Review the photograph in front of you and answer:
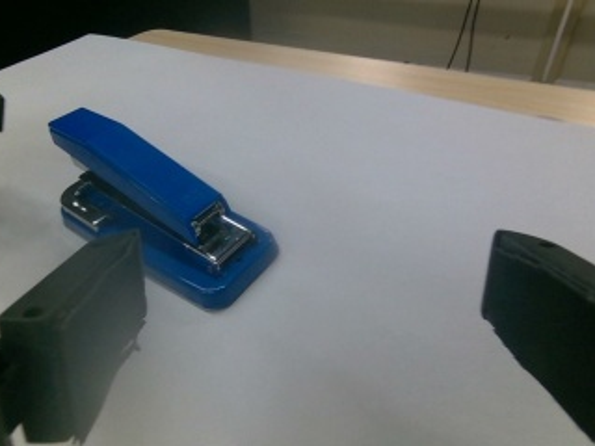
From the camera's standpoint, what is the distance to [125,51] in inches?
18.20

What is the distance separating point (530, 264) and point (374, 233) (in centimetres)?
12.6

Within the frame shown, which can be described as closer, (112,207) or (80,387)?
(80,387)

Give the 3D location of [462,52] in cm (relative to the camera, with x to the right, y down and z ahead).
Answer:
(51.1, -53.0, 127.9)

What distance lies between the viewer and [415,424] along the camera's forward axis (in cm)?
13.8

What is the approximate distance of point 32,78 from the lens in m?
0.43

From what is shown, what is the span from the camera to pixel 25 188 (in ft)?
0.87

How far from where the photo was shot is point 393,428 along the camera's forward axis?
0.14m

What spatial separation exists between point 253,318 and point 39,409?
0.12m

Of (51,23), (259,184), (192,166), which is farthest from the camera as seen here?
(51,23)

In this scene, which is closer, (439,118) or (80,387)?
(80,387)

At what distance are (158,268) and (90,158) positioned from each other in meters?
0.07

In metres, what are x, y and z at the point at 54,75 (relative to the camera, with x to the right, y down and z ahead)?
(-0.266, -0.162, 0.427)

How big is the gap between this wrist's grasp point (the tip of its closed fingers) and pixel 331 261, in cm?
8.6

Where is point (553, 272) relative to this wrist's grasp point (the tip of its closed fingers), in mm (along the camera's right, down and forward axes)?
(45, 3, -35)

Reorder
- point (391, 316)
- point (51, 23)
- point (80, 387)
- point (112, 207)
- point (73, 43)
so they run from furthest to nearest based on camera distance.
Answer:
point (51, 23)
point (73, 43)
point (112, 207)
point (391, 316)
point (80, 387)

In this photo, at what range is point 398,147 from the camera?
264mm

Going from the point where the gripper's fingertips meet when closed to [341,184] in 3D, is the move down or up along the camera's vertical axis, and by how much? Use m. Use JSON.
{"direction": "up", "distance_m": 0.029}

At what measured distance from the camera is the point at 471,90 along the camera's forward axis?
0.36m

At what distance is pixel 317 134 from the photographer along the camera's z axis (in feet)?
0.93

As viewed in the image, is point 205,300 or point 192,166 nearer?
point 205,300

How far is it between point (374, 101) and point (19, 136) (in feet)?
0.96

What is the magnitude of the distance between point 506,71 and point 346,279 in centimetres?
134.9

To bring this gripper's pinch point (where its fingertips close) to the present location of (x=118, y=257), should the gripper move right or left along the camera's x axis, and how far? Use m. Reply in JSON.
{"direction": "left", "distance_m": 0.039}

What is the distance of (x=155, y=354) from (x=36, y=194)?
16.6 cm

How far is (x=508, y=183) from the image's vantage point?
22.8cm

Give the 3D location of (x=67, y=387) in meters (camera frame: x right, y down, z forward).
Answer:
(-0.037, 0.027, 0.063)
